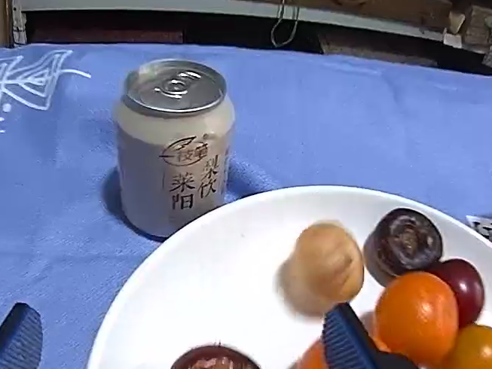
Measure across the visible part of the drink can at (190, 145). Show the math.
Actual size ≈ 6.1 cm
Endpoints: (117, 151), (232, 143)
Size in pixels = √((232 − 117)² + (151 − 143)²) = 115 px
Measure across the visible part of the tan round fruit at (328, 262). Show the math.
Actual size ≈ 4.0 cm
Endpoints: (287, 279), (361, 250)
Size in pixels = √((361 − 287)² + (279 − 250)²) = 79 px
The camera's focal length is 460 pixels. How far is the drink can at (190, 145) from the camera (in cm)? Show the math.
Depth = focal length × actual size / size in pixels = 460 × 6.1 / 115 = 24.4 cm
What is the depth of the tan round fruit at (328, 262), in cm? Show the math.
Depth = focal length × actual size / size in pixels = 460 × 4.0 / 79 = 23.3 cm
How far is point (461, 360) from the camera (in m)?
0.178
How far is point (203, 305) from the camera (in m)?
0.223
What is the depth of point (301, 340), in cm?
21.9
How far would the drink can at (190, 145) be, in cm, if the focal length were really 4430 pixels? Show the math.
Depth = focal length × actual size / size in pixels = 4430 × 6.1 / 115 = 235.0 cm
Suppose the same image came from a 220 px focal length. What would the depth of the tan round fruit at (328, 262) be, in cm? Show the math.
Depth = focal length × actual size / size in pixels = 220 × 4.0 / 79 = 11.1 cm
